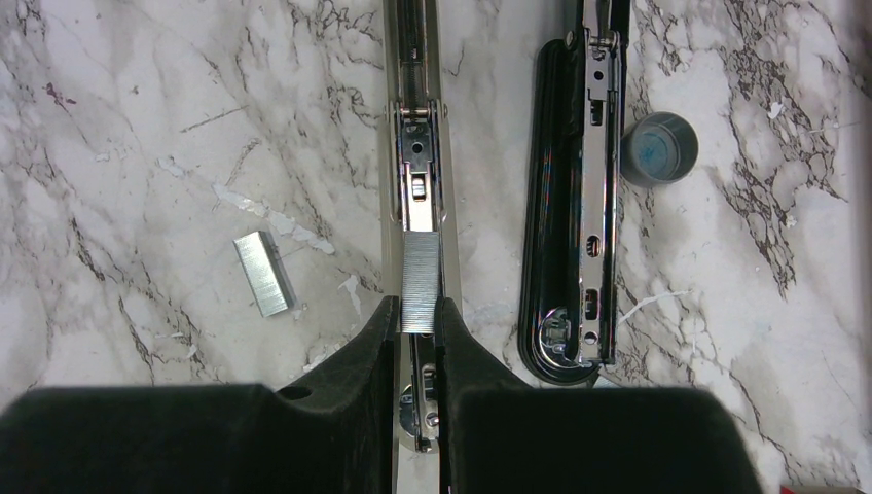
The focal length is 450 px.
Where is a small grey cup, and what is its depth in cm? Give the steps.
Location: (658, 144)
Endpoints: (659, 112), (659, 184)
Span in the image = 184 − 112 = 72 px
Physical span ≈ 3.2 cm
Depth = focal length × physical span ÷ span in the image = 450 × 3.2 ÷ 72 = 20.0 cm
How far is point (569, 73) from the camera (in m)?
0.19
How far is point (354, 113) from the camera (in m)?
0.20
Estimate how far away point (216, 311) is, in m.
0.20
